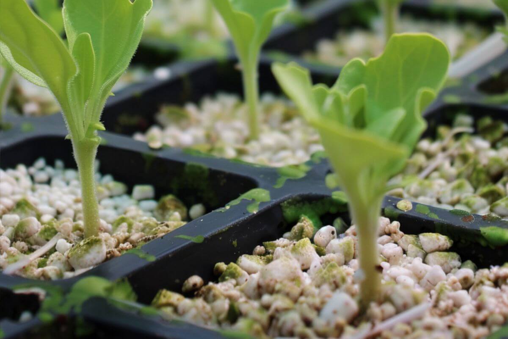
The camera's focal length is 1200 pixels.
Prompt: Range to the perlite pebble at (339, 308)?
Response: 17.4 cm

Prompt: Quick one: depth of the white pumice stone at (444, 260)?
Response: 19.9 cm

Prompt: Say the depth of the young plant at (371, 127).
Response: 16.9 cm

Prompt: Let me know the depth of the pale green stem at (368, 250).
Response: 17.4 cm

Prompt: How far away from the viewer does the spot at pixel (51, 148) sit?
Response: 25.1 cm

